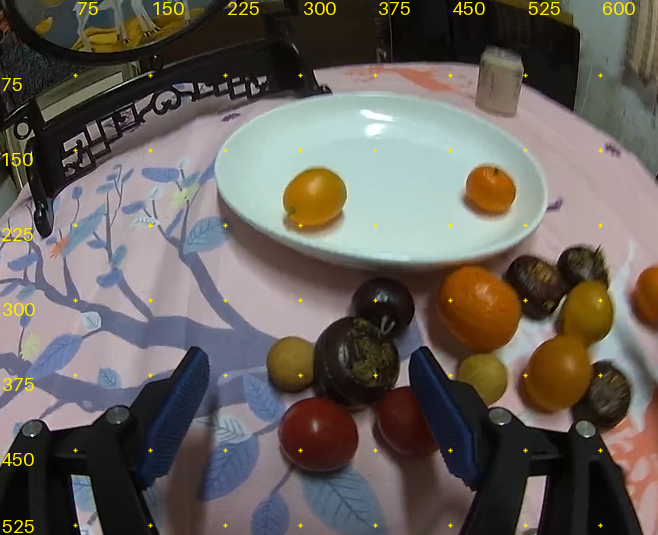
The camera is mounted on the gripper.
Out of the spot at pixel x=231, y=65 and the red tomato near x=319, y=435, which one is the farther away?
spot at pixel x=231, y=65
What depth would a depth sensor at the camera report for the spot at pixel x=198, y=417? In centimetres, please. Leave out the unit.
13.1
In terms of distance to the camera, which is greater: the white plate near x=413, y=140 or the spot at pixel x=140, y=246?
white plate near x=413, y=140
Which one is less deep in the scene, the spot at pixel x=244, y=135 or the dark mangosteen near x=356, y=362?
dark mangosteen near x=356, y=362
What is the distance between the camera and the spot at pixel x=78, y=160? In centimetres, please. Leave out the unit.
28.9
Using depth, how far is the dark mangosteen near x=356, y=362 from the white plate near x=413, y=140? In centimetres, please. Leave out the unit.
24.7
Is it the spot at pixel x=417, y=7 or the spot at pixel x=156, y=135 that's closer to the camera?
spot at pixel x=156, y=135
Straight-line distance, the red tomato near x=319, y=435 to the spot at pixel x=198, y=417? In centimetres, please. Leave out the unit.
6.1
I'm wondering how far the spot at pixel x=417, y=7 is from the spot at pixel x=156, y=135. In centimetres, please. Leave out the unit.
262.0
